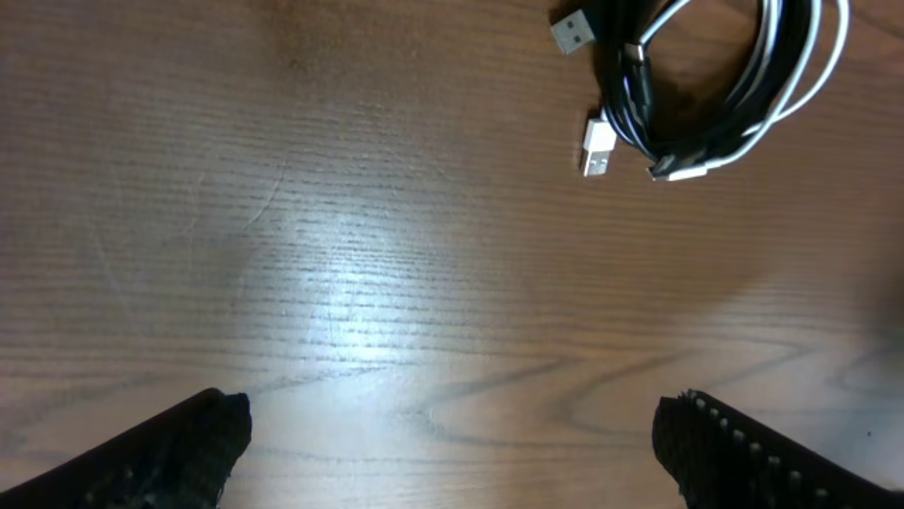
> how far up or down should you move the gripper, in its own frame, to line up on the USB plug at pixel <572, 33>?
up: 7.2 cm
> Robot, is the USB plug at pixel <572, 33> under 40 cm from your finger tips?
yes
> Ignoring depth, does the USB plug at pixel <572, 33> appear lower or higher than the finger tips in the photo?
higher
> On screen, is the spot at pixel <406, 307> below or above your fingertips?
above
